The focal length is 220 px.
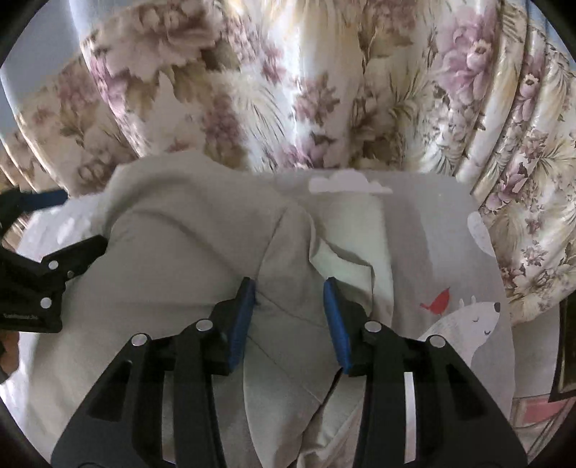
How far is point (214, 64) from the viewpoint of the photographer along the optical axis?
0.770 feet

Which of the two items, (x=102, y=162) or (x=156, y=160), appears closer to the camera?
(x=156, y=160)

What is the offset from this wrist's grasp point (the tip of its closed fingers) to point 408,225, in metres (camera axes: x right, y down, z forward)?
(0.103, -0.041, 0.044)

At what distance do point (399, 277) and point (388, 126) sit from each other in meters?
0.278

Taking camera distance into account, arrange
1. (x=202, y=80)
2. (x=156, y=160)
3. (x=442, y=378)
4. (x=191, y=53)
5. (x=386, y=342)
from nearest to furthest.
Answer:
1. (x=442, y=378)
2. (x=386, y=342)
3. (x=156, y=160)
4. (x=191, y=53)
5. (x=202, y=80)

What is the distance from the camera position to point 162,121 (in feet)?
0.833

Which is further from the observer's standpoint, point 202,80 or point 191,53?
point 202,80

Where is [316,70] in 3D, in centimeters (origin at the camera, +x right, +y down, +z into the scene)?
(2.7, -15.3, 17.2)

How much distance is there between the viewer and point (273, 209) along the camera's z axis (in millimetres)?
133

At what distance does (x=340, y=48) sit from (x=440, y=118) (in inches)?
5.27

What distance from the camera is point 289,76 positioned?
0.188 m

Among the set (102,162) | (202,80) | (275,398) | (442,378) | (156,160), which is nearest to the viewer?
(442,378)

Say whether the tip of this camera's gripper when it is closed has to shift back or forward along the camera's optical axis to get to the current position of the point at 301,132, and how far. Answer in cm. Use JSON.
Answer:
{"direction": "forward", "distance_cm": 11.4}

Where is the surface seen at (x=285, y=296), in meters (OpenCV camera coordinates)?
(-0.002, 0.037, 0.121)

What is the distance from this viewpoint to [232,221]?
0.122 m

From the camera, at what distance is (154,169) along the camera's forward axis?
11.0 cm

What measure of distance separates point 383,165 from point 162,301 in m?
0.404

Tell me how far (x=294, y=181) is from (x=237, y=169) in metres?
0.223

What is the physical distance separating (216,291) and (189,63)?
302mm

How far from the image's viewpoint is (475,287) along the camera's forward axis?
13.2 centimetres

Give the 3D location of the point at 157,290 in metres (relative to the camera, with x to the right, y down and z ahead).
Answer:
(-0.068, 0.031, 0.097)

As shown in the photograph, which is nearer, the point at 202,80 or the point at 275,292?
the point at 275,292

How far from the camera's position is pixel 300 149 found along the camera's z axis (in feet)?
0.868

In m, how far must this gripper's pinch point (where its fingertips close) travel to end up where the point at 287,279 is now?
0.011

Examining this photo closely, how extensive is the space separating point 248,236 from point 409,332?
0.125 meters

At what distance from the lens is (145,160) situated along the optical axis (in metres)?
0.114

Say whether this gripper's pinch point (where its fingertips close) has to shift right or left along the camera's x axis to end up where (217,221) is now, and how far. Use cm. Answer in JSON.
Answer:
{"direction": "left", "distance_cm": 4.1}
